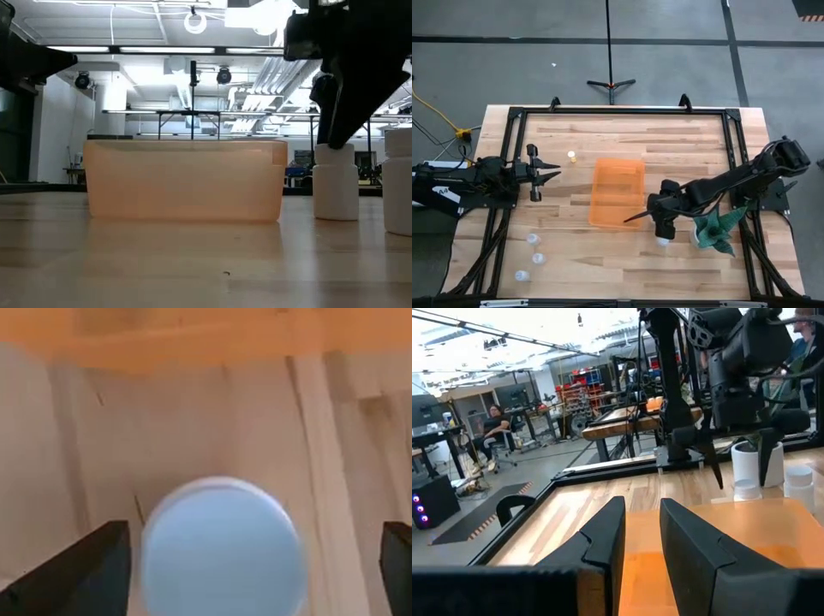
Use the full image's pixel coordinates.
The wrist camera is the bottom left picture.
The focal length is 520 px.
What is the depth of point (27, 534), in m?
0.179
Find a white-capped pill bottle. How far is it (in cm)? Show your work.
Pixel: (225, 568)
Edges: (140, 568), (306, 568)
Span in pixels = 306 - 140 = 166 px
Actual span ~ 3.6 cm
Distance from the camera = focal length * actual span / span in pixels = 520 * 3.6 / 166 = 11.3 cm
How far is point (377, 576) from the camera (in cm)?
17.8
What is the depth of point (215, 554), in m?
0.109
